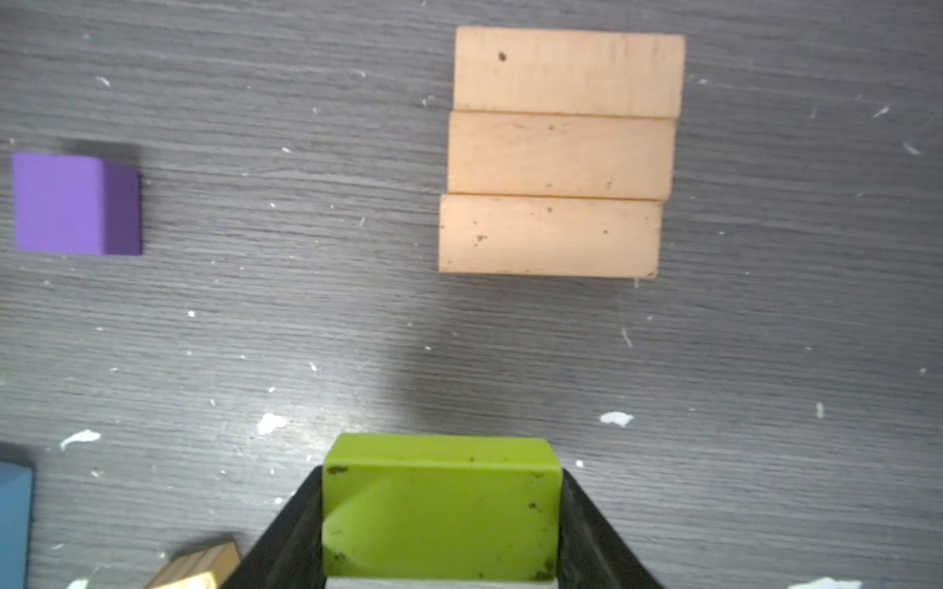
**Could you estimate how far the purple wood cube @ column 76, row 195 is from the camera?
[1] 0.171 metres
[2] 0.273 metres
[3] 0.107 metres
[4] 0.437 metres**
[3]

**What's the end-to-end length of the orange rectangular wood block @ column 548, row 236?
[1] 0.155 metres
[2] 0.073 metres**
[2]

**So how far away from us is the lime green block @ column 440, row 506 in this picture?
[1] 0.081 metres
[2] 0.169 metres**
[1]

